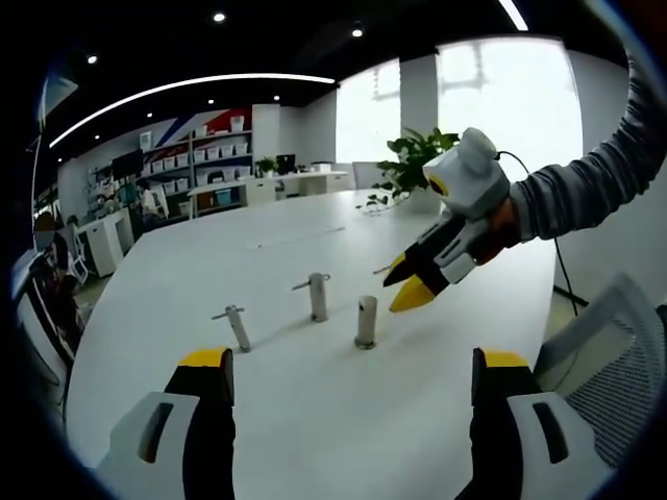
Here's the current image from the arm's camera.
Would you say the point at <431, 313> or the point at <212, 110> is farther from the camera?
point at <212, 110>

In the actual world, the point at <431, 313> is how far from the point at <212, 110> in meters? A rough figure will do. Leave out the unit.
6.3

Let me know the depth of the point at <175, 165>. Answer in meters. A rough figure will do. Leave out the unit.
3.6

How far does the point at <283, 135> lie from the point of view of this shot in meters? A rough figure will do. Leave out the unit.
5.0

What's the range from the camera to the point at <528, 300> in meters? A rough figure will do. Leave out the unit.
0.3

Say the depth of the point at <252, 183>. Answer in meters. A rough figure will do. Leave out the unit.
2.6

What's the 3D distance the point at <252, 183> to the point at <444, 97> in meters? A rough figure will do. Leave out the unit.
2.8

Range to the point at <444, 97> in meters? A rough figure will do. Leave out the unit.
2.1

